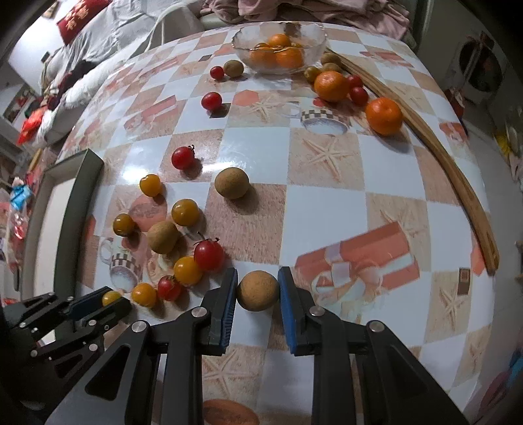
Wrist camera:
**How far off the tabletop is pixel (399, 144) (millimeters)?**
around 0 mm

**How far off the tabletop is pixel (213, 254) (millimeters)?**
around 17 mm

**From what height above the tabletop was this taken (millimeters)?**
around 146 mm

